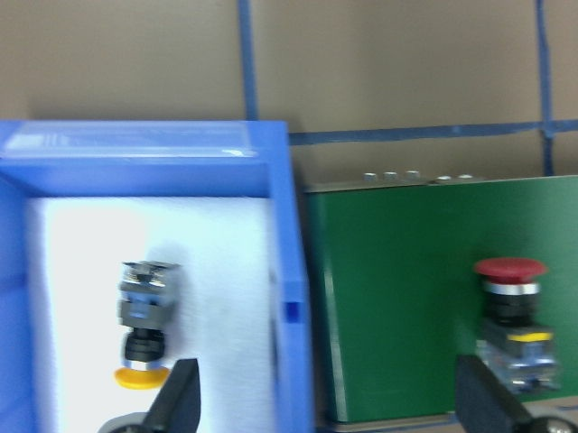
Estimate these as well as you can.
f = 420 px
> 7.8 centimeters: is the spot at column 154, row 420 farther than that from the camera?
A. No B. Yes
B
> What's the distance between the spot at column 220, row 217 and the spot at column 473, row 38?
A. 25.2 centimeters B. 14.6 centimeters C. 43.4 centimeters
A
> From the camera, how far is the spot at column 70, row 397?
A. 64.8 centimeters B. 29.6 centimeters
B
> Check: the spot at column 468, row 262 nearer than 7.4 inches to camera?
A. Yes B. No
B
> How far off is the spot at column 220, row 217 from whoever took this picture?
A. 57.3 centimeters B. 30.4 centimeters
B
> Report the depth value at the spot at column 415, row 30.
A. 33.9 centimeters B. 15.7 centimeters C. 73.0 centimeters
A
